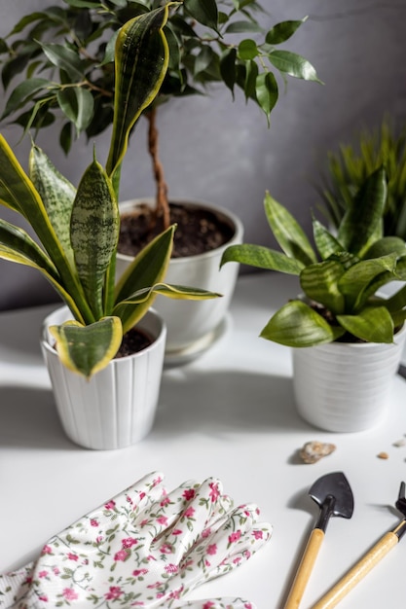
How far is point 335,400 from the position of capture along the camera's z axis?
0.87 m

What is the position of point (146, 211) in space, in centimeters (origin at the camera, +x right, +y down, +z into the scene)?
(-8, -13, 107)

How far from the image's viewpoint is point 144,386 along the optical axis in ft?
2.78

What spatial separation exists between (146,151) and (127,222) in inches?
5.1

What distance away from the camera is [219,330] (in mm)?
1101

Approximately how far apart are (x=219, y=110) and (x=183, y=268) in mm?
299

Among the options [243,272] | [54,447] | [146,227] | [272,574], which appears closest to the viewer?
[272,574]

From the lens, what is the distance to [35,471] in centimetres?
84

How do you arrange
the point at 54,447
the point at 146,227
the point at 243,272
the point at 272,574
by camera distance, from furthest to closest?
the point at 243,272 → the point at 146,227 → the point at 54,447 → the point at 272,574

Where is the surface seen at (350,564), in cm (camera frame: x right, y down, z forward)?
(14, 25, 73)

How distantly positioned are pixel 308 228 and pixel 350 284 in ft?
1.55

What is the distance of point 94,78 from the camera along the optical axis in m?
1.03

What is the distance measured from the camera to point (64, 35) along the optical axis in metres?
0.98

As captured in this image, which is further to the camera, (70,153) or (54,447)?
(70,153)

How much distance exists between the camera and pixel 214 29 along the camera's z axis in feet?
2.37

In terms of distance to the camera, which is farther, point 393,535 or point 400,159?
point 400,159

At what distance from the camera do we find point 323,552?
74 centimetres

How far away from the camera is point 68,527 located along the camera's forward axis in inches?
28.7

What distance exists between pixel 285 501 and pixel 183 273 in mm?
305

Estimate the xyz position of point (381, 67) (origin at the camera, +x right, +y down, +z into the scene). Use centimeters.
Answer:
(28, -37, 119)

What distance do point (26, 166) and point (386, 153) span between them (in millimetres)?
495

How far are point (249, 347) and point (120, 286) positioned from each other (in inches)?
10.1
